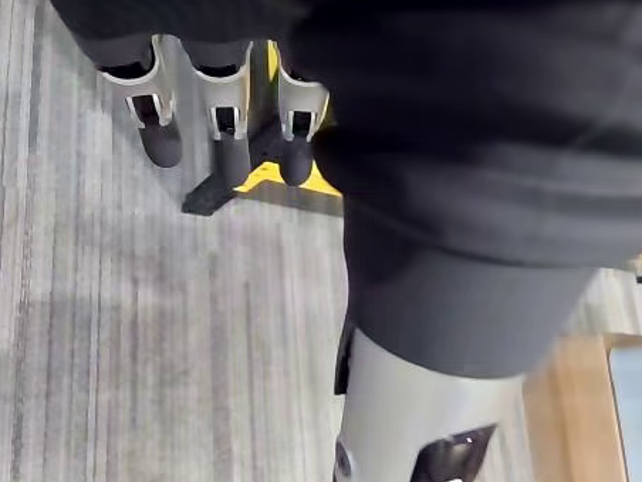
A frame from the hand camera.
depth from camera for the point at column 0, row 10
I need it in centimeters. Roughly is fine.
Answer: 57 centimeters
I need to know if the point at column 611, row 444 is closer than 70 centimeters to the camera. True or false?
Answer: False
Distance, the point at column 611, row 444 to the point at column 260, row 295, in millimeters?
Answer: 930 millimeters
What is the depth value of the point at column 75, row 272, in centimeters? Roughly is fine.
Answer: 56 centimeters
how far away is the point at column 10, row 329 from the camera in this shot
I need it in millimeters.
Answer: 511 millimeters
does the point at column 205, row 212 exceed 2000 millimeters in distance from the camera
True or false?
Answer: False
